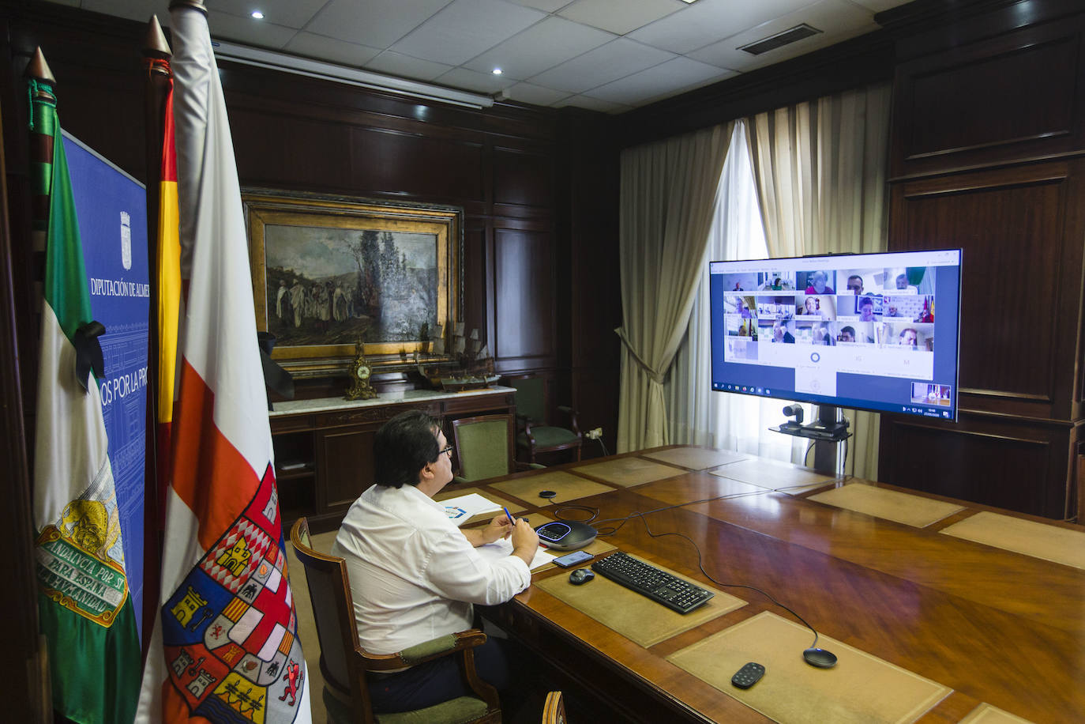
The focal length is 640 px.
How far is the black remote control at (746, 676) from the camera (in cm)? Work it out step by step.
Edges: (735, 687), (760, 664)
True size parallel to the image plane ≈ 6.4 cm
Apparent size = √((760 − 735)² + (687 − 664)²) = 34 px
Depth = focal length × true size / apparent size = 640 × 6.4 / 34 = 120.5 cm
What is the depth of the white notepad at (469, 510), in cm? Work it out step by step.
Edges: (452, 521), (499, 504)
True size parallel to the image plane ≈ 17.8 cm
Apparent size = √((499 − 452)² + (521 − 504)²) = 50 px
Depth = focal length × true size / apparent size = 640 × 17.8 / 50 = 227.8 cm
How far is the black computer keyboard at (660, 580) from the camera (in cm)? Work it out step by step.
Edges: (597, 560), (700, 606)
True size parallel to the image plane ≈ 27.9 cm
Apparent size = √((700 − 597)² + (606 − 560)²) = 113 px
Depth = focal length × true size / apparent size = 640 × 27.9 / 113 = 158.0 cm
